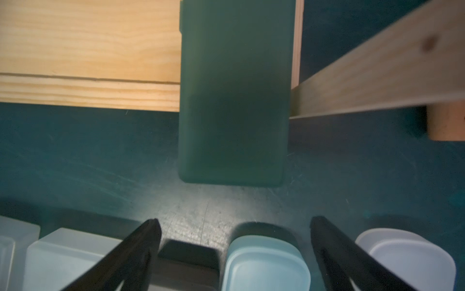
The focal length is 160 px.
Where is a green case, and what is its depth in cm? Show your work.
Position in the image: (238, 34)
Edges: (180, 89), (289, 93)
Size in the image = sqrt((289 - 180)**2 + (93 - 89)**2) = 109 px
True size ~ 6.9 cm
Depth = focal length * true size / size in the image = 160 * 6.9 / 109 = 10.1 cm
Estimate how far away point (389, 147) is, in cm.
15.0
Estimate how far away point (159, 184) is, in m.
0.151
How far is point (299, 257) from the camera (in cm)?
14.0
